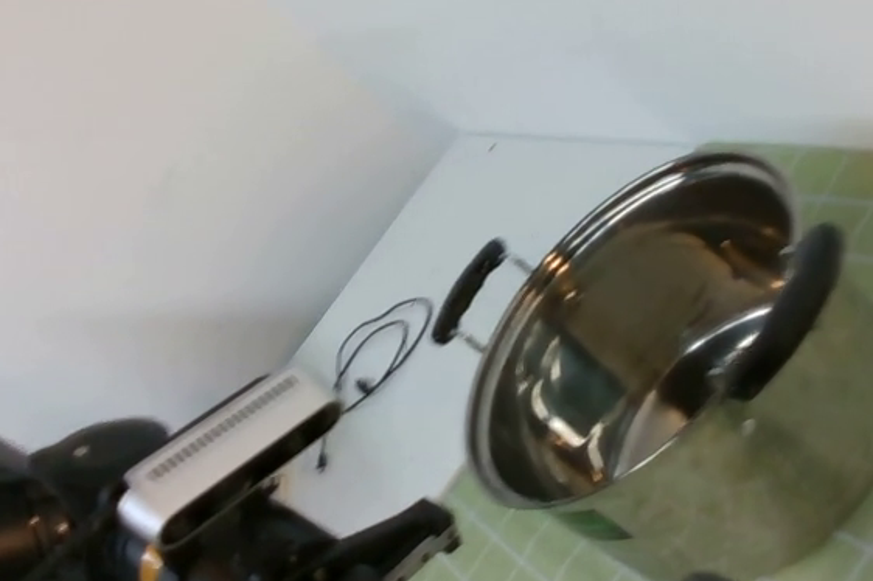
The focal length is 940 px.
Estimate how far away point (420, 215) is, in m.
1.265
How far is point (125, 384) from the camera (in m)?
1.435
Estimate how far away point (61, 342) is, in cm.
137.4
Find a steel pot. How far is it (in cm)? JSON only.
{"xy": [688, 392], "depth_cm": 61.9}
